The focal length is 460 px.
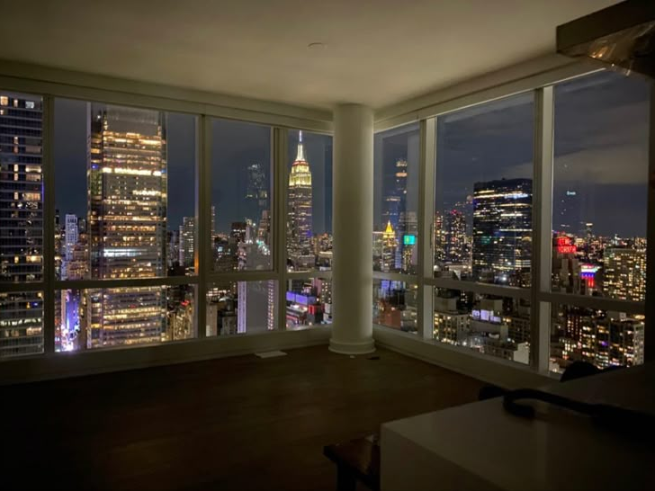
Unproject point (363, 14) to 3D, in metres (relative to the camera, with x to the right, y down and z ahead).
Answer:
(0.25, -1.56, 3.08)

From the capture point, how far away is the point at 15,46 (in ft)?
12.3

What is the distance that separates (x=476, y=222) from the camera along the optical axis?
467 cm

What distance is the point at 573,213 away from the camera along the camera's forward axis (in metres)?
3.82

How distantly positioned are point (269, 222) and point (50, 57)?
273 cm

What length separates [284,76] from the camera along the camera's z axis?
14.5ft

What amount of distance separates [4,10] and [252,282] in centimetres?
343

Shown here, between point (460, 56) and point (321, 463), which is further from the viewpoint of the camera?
point (460, 56)

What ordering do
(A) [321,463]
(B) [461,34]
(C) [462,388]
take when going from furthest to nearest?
(C) [462,388]
(B) [461,34]
(A) [321,463]

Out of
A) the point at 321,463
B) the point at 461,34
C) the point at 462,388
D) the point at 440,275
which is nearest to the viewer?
the point at 321,463

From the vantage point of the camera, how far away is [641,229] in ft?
10.9

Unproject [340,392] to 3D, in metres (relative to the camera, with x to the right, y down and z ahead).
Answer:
(0.11, 1.30, 4.03)

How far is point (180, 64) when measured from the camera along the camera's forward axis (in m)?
4.12

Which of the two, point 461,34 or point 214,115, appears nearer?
point 461,34

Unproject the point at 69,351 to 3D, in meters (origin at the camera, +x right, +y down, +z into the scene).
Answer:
(-2.55, 1.05, 4.52)

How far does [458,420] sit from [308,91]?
14.7 feet

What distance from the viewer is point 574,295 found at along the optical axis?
3754 mm

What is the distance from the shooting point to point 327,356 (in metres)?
5.25

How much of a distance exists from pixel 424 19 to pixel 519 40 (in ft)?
2.86

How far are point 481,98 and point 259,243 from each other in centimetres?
297

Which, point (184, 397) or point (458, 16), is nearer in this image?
point (458, 16)

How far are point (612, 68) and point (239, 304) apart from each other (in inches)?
182

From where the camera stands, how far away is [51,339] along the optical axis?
4470 mm
